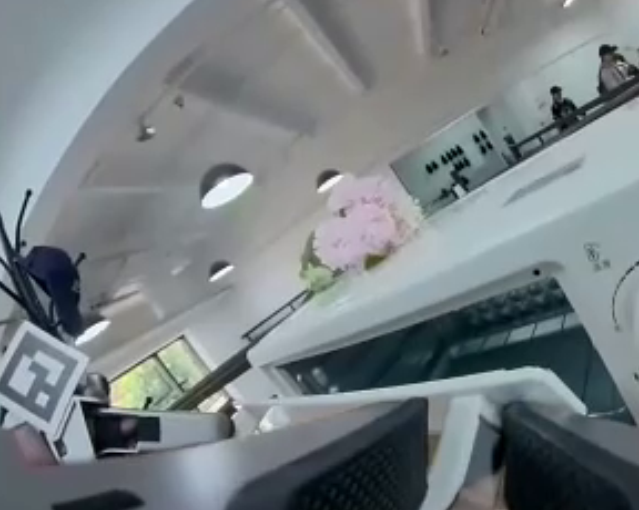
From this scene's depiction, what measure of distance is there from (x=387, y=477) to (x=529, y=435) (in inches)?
1.73

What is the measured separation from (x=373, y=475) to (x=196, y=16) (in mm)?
1545

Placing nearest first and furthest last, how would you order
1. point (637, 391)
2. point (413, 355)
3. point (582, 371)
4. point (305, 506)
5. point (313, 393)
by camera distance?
point (305, 506) < point (637, 391) < point (582, 371) < point (313, 393) < point (413, 355)

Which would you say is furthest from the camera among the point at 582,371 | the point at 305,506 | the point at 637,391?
the point at 582,371

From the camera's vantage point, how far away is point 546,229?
0.310 ft

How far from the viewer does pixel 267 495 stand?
0.214 feet

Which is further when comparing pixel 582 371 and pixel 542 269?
pixel 582 371

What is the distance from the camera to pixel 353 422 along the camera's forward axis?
93 mm

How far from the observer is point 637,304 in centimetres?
7.5

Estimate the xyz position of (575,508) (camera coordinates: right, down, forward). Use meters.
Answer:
(0.055, 0.065, 0.054)

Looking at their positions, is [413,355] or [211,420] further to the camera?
[413,355]

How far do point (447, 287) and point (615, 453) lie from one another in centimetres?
9.6

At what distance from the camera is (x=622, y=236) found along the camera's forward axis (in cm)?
7.5

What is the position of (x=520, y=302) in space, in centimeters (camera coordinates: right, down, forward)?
(25.2, 6.6, 37.8)

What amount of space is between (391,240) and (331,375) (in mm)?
182

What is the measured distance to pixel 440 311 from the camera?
6.19 inches

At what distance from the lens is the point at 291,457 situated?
3.00 inches

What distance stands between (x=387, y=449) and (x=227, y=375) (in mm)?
1459

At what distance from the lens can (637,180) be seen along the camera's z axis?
66mm

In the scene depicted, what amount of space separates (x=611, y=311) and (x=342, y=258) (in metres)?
0.23

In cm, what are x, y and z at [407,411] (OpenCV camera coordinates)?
(2.4, 4.9, 9.8)

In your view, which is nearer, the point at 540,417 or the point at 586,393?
the point at 540,417

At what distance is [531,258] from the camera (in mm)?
104
